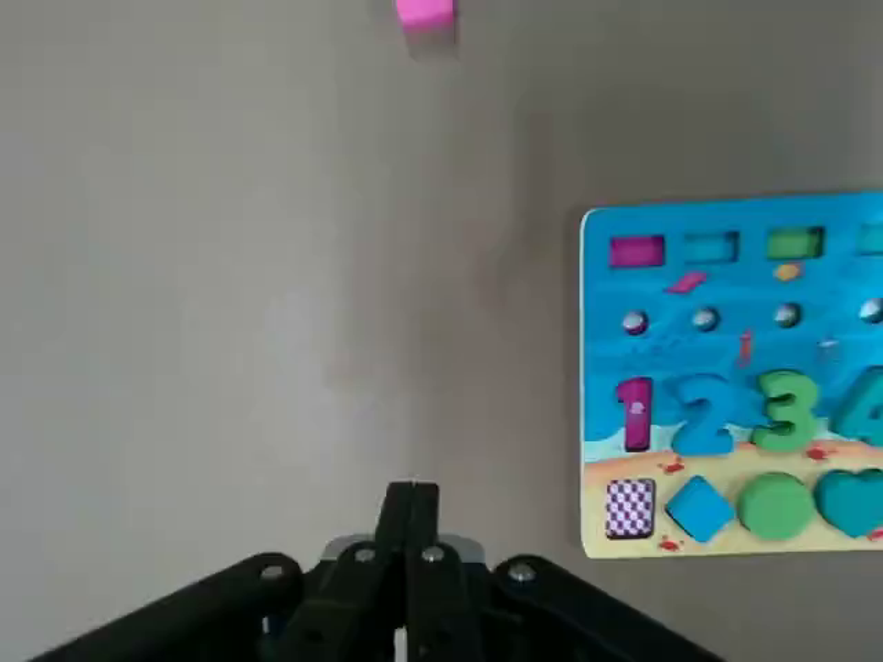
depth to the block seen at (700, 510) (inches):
10.4
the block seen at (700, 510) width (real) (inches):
1.1
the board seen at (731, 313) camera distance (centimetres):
24.4
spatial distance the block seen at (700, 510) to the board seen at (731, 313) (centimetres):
9.9
